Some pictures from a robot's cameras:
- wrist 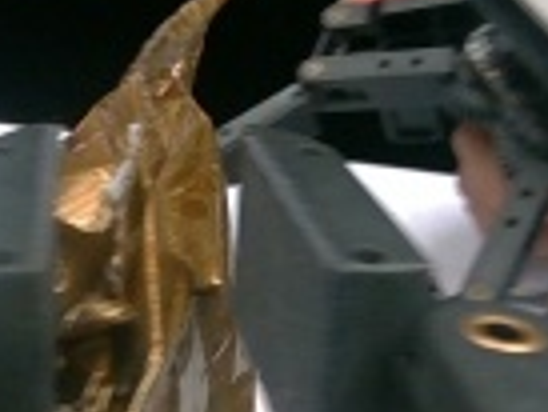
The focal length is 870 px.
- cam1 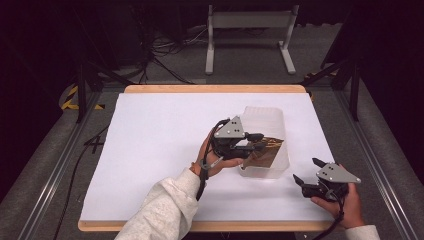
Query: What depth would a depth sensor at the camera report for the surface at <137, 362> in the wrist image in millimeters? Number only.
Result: 102
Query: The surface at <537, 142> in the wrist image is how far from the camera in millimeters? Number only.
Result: 270
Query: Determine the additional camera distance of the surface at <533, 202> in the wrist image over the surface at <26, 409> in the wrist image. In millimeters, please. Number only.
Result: 184
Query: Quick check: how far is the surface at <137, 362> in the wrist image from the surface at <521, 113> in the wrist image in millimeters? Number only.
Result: 197
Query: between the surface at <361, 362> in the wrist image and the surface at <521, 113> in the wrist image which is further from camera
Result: surface at <521, 113> in the wrist image
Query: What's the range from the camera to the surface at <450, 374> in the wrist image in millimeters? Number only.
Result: 75
